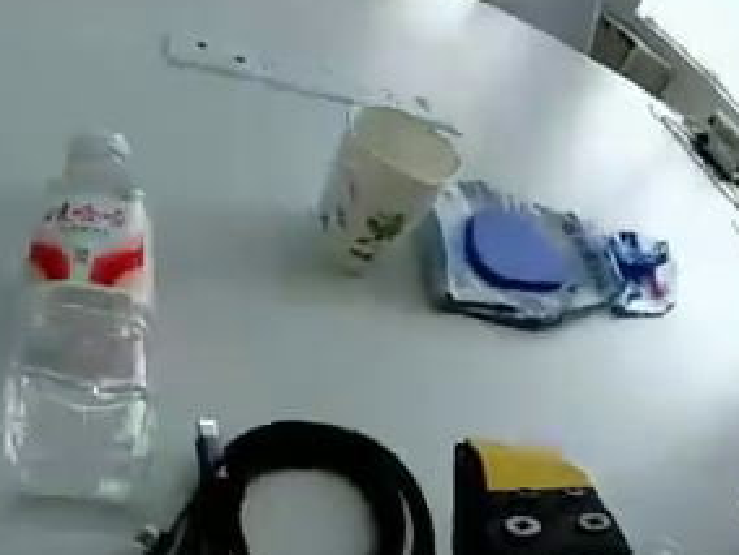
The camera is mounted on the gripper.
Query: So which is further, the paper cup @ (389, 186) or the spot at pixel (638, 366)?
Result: the spot at pixel (638, 366)
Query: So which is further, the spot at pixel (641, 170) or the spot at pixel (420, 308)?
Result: the spot at pixel (641, 170)
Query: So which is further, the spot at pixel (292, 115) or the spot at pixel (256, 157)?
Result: the spot at pixel (292, 115)
